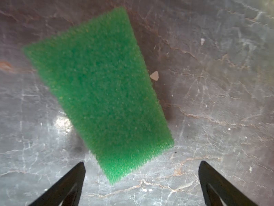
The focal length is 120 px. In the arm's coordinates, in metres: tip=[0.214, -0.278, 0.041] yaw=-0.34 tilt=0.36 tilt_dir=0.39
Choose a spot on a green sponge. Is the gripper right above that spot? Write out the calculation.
Green sponge: at (99, 89)
Where the gripper would land: (139, 160)
Gap right in the picture ≈ -0.029 m
Gap up in the picture ≈ 0.060 m
Picture right, in the arm's axes = (cos(yaw), sin(yaw)) = (cos(-0.34), sin(-0.34)) = (0.943, -0.333)
Picture up, in the arm's axes = (-sin(yaw), cos(yaw)) = (0.333, 0.943)
Move = gap right × picture right + gap up × picture up = -0.029 × (0.943, -0.333) + 0.060 × (0.333, 0.943) = (-0.007, 0.066) m
Target = tip + move = (0.214, -0.278) + (-0.007, 0.066) = (0.207, -0.212) m
Length of the move = √((-0.007)² + 0.066²) = 0.066 m
Lined up (within 0.02 m)? 0.066 ≥ 0.02, so no
